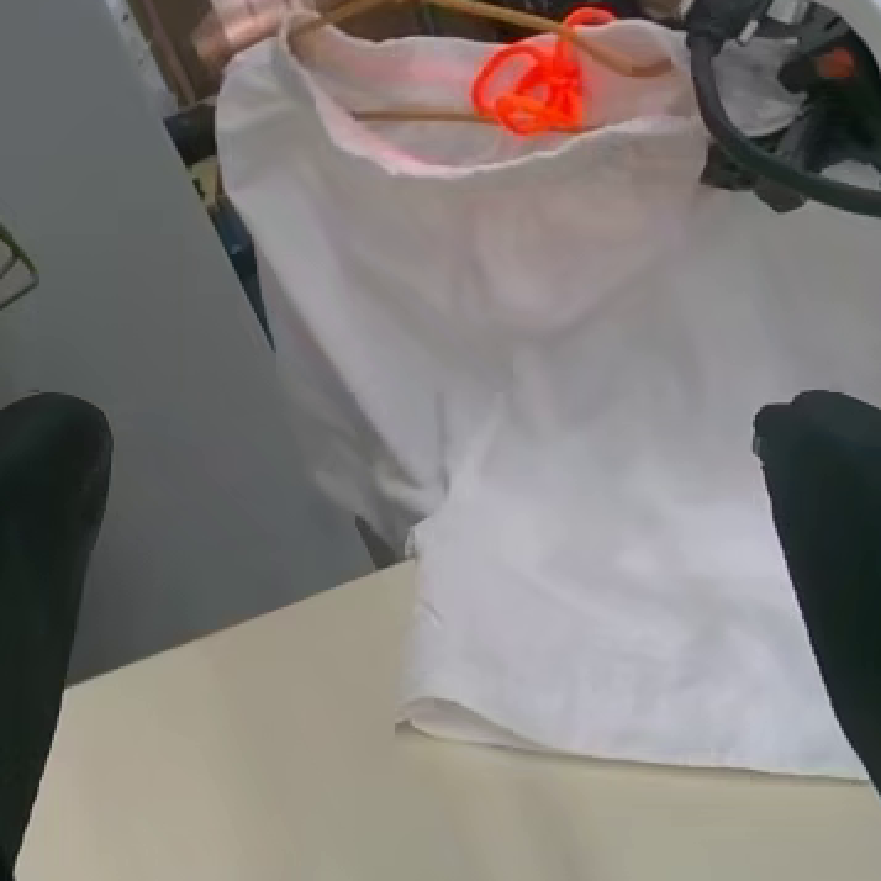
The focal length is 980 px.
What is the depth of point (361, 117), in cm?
43.3
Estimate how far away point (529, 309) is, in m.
0.43
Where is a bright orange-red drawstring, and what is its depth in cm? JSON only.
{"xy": [544, 99], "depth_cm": 38.0}
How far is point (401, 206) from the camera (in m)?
0.42
